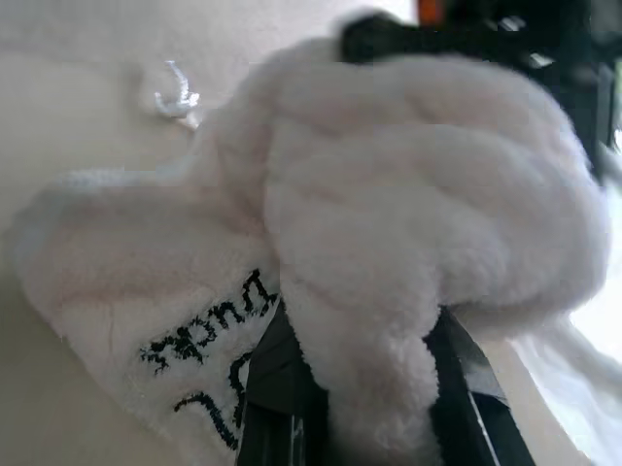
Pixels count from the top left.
What distance is the towel @ (389, 223) from the camera at?
1. 0.014 m 2. 0.058 m 3. 0.029 m
Answer: 2. 0.058 m
What is the Euclidean distance between the towel @ (389, 223) and the spot at (433, 256)? [m]
Answer: 0.008 m.
Which has more distance from the camera: the spot at (129, 350) or the spot at (338, 243)?
1. the spot at (338, 243) 2. the spot at (129, 350)
Answer: 2. the spot at (129, 350)
I need to know: is the spot at (131, 421) nearer the camera than the spot at (335, 215) is?
1. No 2. Yes
Answer: 1. No
please estimate depth for the spot at (433, 256)
1. 0.214 m 2. 0.057 m 3. 0.415 m 4. 0.110 m
Answer: 2. 0.057 m
The spot at (380, 89) is how far from the camera?
1. 0.042 m 2. 0.114 m 3. 0.069 m
Answer: 3. 0.069 m
What is the distance between the spot at (380, 89) and the spot at (129, 350), measured point to point?
1. 0.039 m 2. 0.084 m
Answer: 2. 0.084 m
Can you measure the spot at (335, 215) to the spot at (338, 243)? [m]
Answer: 0.005 m.
